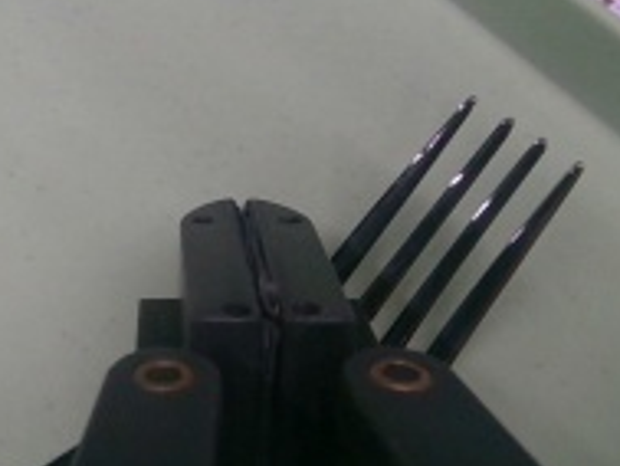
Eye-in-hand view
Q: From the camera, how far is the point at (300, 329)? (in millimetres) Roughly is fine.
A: 75 millimeters
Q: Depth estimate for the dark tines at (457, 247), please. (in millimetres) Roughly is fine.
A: 122 millimeters
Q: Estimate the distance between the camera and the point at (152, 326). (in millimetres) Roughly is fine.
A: 83 millimeters
